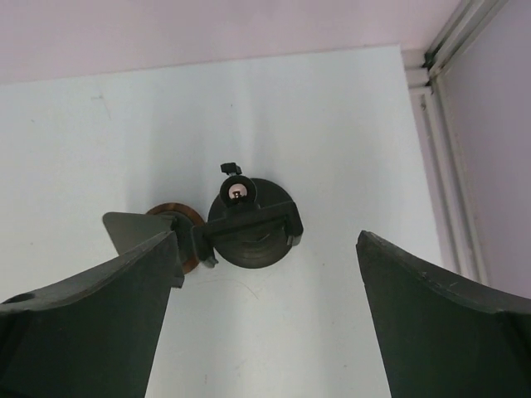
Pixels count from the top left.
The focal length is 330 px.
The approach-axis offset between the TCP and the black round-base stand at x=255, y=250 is 11.9 centimetres.
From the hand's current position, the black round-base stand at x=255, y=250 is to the left.
